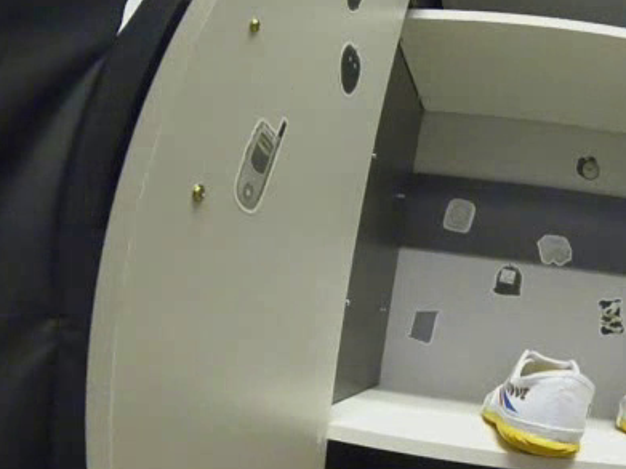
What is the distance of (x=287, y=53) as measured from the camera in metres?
0.277

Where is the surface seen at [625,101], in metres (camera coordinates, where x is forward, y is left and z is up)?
(0.549, -0.381, 0.211)

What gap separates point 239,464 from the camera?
0.263m

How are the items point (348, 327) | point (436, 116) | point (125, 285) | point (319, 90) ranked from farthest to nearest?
1. point (436, 116)
2. point (348, 327)
3. point (319, 90)
4. point (125, 285)

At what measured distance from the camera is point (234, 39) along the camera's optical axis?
22.7cm

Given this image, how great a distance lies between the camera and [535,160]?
67.5 cm

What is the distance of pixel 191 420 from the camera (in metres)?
0.224

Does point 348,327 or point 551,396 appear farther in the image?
point 348,327

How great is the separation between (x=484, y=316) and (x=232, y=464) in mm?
485

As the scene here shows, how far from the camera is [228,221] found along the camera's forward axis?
24.8cm

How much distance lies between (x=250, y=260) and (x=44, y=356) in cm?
83.4

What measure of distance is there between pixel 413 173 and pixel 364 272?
0.828 ft

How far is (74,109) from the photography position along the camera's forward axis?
1.001 m

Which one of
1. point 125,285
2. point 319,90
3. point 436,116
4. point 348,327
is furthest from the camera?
point 436,116

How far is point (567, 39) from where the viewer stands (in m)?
0.467

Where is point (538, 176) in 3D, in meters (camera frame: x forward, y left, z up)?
(0.669, -0.312, 0.101)

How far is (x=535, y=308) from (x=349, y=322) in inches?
10.96

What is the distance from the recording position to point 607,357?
575mm

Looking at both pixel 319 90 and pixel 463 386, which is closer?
pixel 319 90

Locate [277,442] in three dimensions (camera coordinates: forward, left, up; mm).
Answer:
(313, 29, -153)

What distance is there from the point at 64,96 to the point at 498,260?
93.6 centimetres

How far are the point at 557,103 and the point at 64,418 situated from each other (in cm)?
106.9

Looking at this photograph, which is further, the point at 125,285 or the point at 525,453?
the point at 525,453
